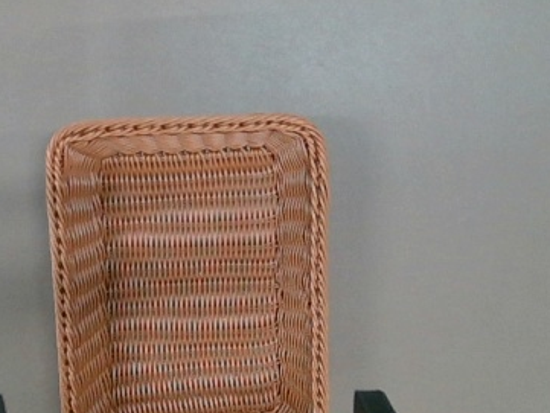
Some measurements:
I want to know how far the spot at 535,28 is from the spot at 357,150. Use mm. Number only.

202

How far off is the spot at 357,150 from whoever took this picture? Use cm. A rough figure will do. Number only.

58

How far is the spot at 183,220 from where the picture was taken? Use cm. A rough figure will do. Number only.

56

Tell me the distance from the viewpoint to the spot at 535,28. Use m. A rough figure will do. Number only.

0.57

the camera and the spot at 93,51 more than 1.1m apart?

no

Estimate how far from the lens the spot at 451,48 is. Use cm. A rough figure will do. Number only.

57

